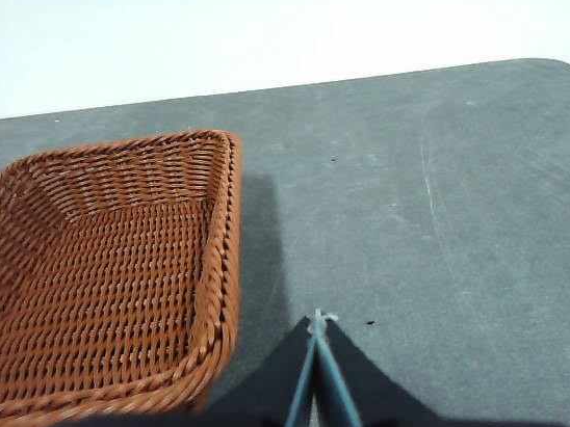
tool tip to the brown wicker basket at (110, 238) (inches)	12
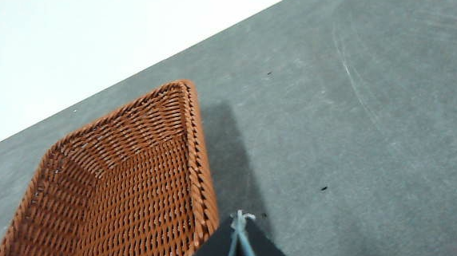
tool tip to the brown wicker basket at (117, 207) (inches)	11
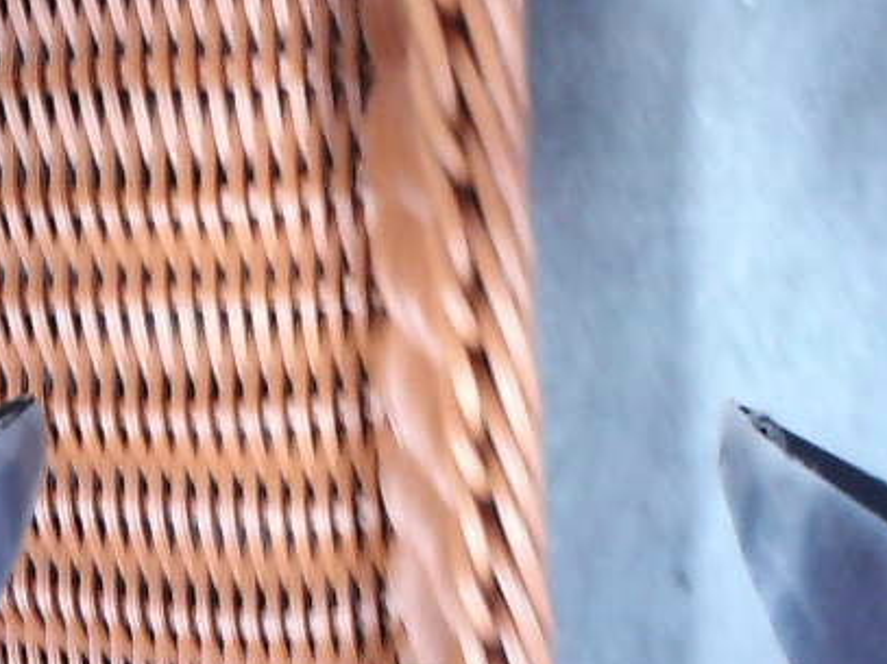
tool tip to the brown wicker basket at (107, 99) (inches)	4
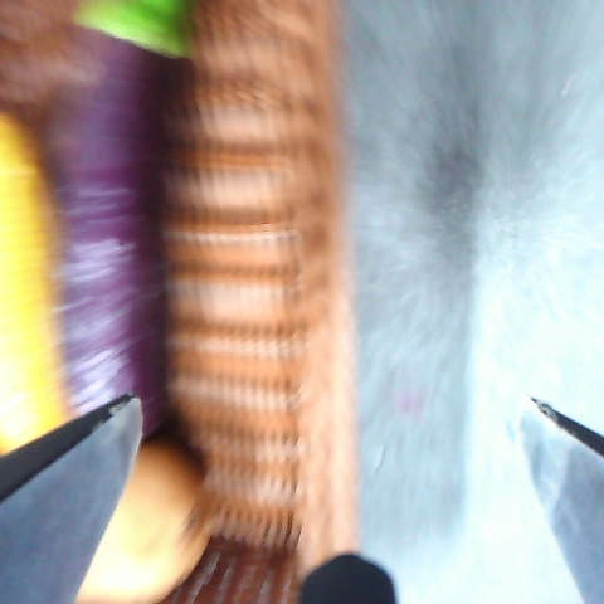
tool tip to the brown oval potato (inches)	3
